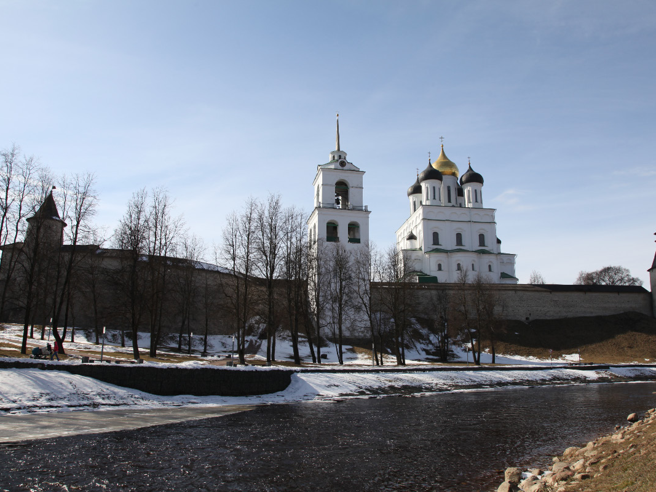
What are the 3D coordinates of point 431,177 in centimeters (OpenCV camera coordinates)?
(1371, -908, 6231)

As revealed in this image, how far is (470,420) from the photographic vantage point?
13825 mm

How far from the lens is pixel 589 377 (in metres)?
29.1

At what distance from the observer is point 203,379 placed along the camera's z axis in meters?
17.7

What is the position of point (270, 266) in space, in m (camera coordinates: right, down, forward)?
(-3.42, 1.24, 28.38)

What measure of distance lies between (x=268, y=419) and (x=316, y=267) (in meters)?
21.6

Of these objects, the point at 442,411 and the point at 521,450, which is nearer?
the point at 521,450

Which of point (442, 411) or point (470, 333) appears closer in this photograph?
point (442, 411)

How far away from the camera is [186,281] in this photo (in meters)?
35.9

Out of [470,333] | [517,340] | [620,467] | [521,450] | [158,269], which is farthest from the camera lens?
[517,340]

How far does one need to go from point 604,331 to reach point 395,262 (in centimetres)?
2498

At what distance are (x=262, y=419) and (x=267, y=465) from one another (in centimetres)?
507

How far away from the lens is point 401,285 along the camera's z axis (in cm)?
3557

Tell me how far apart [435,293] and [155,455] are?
43815 millimetres

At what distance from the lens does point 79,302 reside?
4116 cm

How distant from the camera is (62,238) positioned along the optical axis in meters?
33.3

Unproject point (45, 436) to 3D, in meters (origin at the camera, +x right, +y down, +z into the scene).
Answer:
(-5.88, 3.97, 9.98)

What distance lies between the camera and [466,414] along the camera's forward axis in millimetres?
15186

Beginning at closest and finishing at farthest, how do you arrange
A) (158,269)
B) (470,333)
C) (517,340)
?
(158,269)
(470,333)
(517,340)

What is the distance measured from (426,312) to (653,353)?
67.8ft

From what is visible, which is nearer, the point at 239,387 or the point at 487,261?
the point at 239,387

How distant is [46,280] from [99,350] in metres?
5.46

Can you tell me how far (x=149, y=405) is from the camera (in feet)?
49.2
